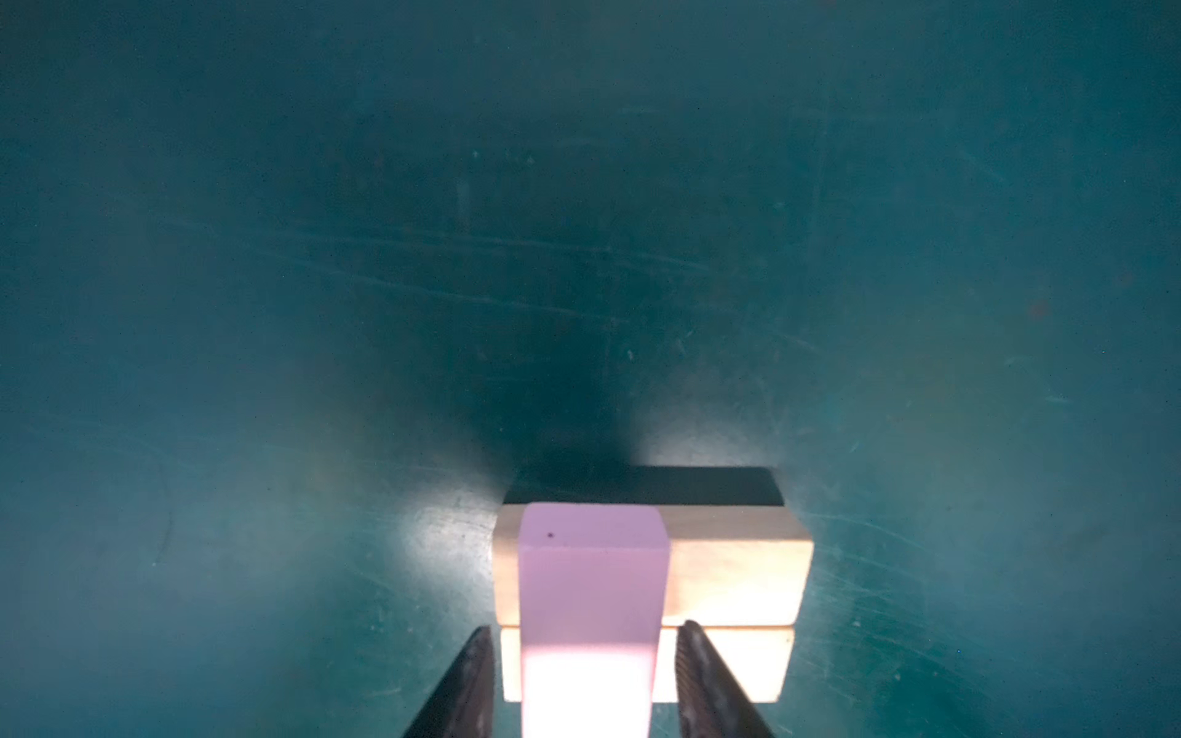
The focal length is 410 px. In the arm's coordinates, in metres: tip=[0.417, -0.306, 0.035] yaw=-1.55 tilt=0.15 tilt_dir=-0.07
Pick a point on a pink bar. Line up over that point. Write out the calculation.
Pink bar: pixel (592, 576)
Where the gripper would land: (580, 640)
Gap right in the picture: about 0.002 m
Gap up in the picture: about 0.022 m
Picture right, in the arm's axes = (cos(yaw), sin(yaw)) = (cos(-1.55), sin(-1.55)) = (0.021, -1.000)
Picture up, in the arm's axes = (-sin(yaw), cos(yaw)) = (1.000, 0.021)
Move = gap right * picture right + gap up * picture up = 0.002 * (0.021, -1.000) + 0.022 * (1.000, 0.021) = (0.022, -0.002) m
New position = tip + move = (0.417, -0.306) + (0.022, -0.002) = (0.439, -0.308) m
Length of the move = sqrt(0.022^2 + (-0.002)^2) = 0.022 m
Lined up to begin with (within 0.02 m)? 0.022 >= 0.02, so no
